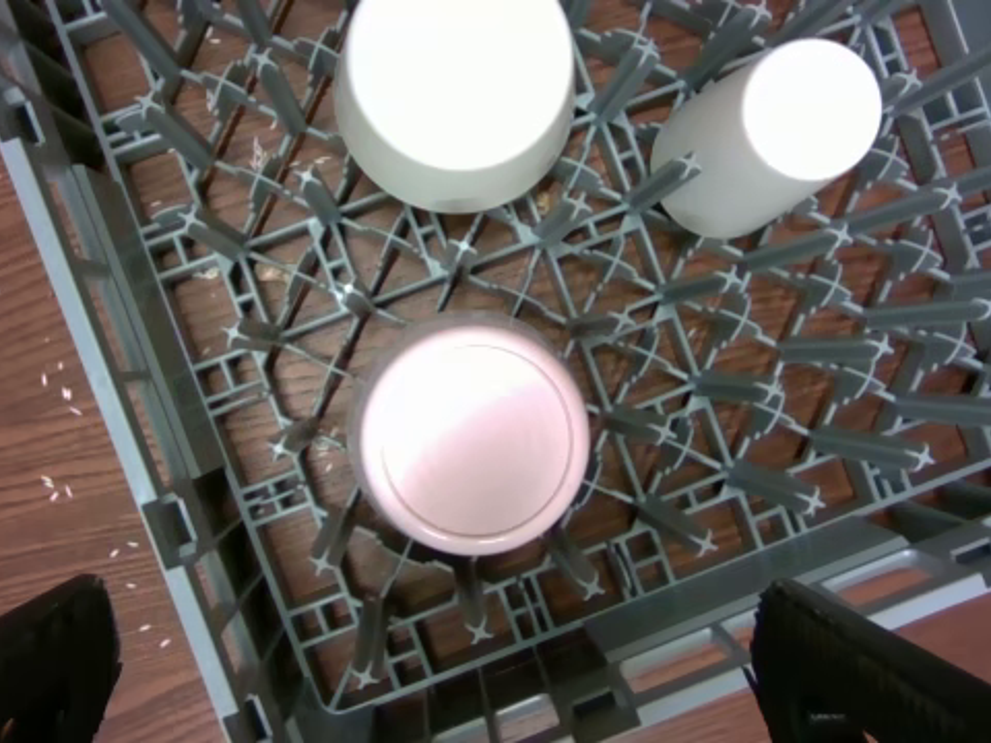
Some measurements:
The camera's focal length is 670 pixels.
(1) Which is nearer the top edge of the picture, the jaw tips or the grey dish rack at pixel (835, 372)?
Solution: the grey dish rack at pixel (835, 372)
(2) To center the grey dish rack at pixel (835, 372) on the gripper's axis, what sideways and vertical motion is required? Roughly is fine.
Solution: 223 mm right, then 85 mm down
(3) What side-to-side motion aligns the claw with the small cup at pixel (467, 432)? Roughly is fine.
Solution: 14 mm right
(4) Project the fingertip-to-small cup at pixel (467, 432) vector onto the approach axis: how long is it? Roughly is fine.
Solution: about 174 mm
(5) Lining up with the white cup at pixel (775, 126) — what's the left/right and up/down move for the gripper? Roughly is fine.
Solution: 133 mm right, then 49 mm up
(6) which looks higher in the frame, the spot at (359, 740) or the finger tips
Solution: the finger tips
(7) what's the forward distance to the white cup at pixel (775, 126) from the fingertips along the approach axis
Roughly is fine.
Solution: about 206 mm
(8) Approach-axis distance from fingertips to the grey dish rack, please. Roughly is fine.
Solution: about 268 mm
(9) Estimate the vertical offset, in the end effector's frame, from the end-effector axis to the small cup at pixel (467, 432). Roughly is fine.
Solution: 71 mm down
